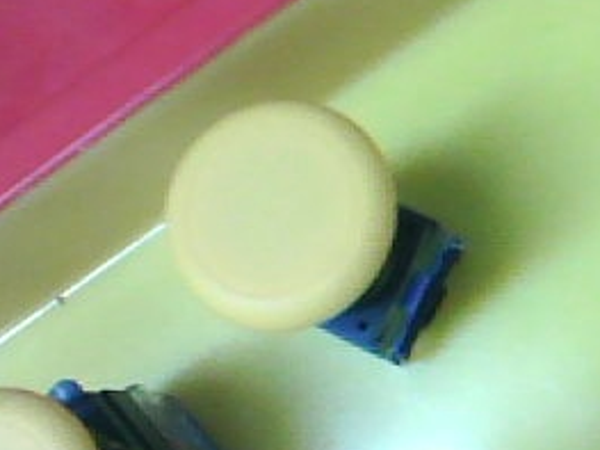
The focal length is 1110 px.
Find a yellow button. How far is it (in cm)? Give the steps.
Pixel: (279, 204)
Edge pixels: (167, 217), (395, 217)
Size in pixels = 395 − 167 = 228 px
True size ≈ 3.7 cm
Depth = focal length × true size ÷ size in pixels = 1110 × 3.7 ÷ 228 = 18.0 cm
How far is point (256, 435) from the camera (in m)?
0.249
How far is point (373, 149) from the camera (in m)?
0.178
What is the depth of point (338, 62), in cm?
25.5
